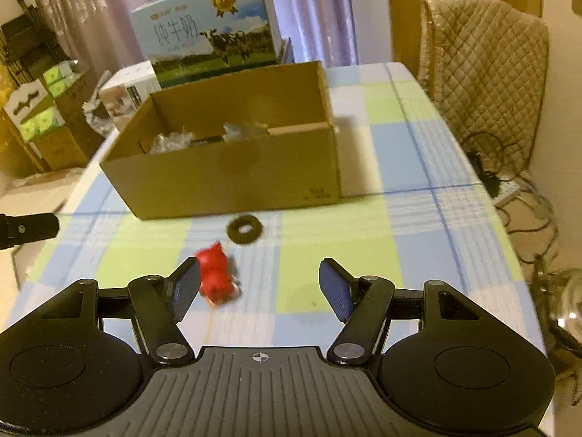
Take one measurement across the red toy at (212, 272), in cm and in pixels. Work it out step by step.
Actual span ≈ 7.2 cm
Opposite edges: (204, 248), (224, 304)
Span in the image = √((224 − 204)² + (304 − 248)²) = 59 px
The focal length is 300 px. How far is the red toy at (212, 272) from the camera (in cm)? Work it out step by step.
Distance = focal length × actual span ÷ span in the image = 300 × 7.2 ÷ 59 = 36.6 cm
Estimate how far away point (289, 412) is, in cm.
4.1
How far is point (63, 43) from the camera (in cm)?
157.2
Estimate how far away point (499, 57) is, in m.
0.544
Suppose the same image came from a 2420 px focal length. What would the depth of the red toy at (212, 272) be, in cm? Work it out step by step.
Distance = focal length × actual span ÷ span in the image = 2420 × 7.2 ÷ 59 = 295.3 cm
